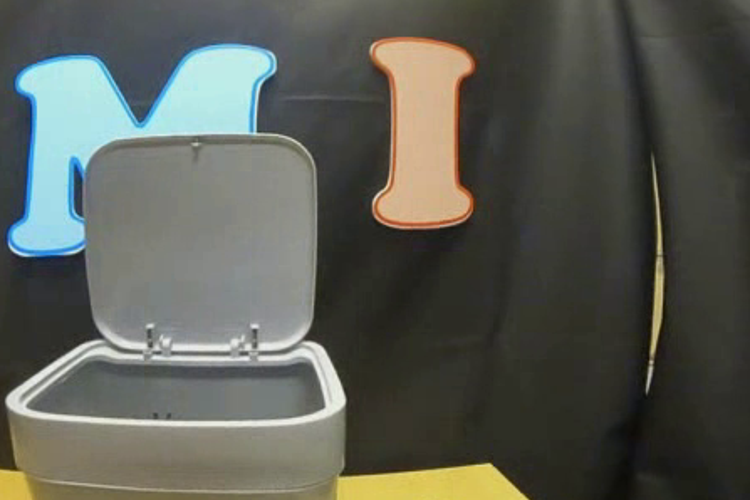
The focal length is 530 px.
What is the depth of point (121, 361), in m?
0.418
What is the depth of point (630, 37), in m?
0.617
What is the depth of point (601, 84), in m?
0.648
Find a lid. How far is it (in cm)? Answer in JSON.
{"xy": [197, 202], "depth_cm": 39.6}
